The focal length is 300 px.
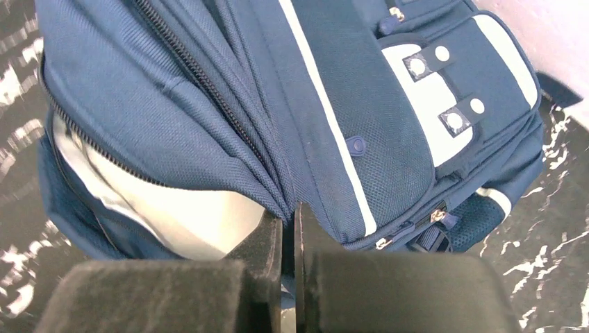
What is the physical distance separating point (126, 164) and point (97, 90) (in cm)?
2.8

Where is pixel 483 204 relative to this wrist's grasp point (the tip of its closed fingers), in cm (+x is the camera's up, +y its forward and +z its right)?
(-1.3, 11.7, 17.6)

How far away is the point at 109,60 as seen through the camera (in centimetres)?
10.6

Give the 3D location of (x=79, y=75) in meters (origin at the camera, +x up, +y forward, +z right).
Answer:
(0.033, 0.104, -0.075)

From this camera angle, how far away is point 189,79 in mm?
116

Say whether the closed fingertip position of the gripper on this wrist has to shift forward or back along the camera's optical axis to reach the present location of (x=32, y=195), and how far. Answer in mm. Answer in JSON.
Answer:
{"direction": "forward", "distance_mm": 142}

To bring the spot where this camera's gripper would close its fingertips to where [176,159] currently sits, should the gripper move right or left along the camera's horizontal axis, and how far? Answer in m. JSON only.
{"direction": "left", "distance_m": 0.035}

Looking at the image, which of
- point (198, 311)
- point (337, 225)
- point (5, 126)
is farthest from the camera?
point (5, 126)

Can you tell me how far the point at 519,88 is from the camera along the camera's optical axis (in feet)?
0.907

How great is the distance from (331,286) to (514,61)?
0.343 metres

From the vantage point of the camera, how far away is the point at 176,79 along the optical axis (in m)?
0.113

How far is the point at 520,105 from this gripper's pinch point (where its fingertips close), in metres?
0.257

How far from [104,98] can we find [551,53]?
468 millimetres

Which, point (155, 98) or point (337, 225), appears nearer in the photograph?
point (155, 98)

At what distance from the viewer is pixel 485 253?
332mm

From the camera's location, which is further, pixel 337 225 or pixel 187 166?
pixel 337 225

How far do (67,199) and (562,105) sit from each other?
0.550m

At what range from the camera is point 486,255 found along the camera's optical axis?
1.089 feet

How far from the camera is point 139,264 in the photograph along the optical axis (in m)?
0.034

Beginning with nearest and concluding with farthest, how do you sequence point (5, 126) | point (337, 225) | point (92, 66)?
point (92, 66), point (337, 225), point (5, 126)

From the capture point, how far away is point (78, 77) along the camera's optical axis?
10.4 cm

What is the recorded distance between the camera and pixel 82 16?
0.105 m

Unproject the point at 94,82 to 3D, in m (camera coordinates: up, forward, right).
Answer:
(0.030, 0.105, -0.070)

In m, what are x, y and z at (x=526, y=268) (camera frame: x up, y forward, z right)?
(-0.111, 0.334, 0.259)

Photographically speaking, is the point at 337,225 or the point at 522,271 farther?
the point at 522,271

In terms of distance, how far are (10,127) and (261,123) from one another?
0.334m

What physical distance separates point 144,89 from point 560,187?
18.05 inches
